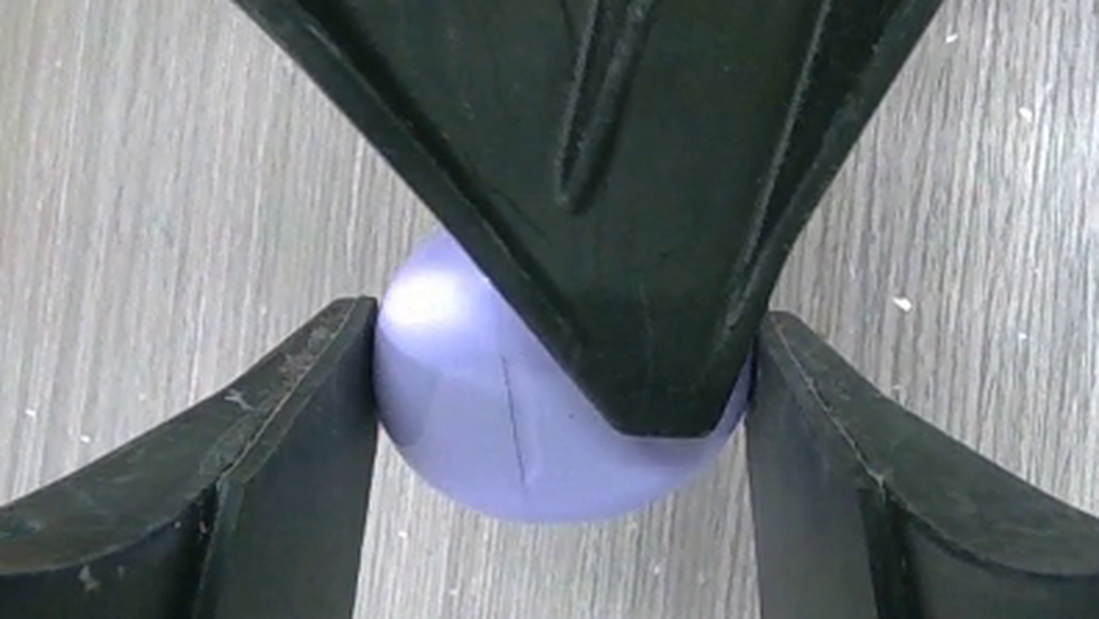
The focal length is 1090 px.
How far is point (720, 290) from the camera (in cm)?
11.2
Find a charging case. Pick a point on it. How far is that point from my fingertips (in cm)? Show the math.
Where the fingertips would meet: pixel (553, 328), depth ≈ 14.9 cm
Charging case: pixel (514, 437), depth ≈ 13.4 cm
Forward = object depth − fingertip depth = 13.4 − 14.9 = -1.5 cm
Right of the fingertips ≈ -0.4 cm
Down from the fingertips ≈ 1.2 cm
Straight-line distance = √(forward² + right² + down²) = √((-1.5)² + (-0.4)² + 1.2²) = 2.0 cm
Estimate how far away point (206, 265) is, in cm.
33.0
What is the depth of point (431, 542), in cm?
28.9
